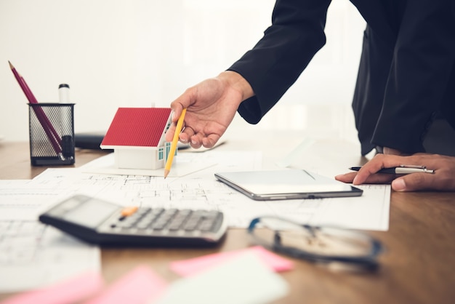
> Tell me how far into the scene the eyeglasses at pixel (317, 243) sits, measured from the camera. Report lengths in centimetres. Leave out the unit.
61.1
> Tell me how far into the scene the silver pen at pixel (401, 169) sits, measured from the camera. Report lengths in centimetres. Leave out the unit.
91.4
> Tell me how far into the scene the tablet computer at pixel (286, 185) sits, measured from the camera. Report lengths in centimetres. Leave out the unit.
85.8
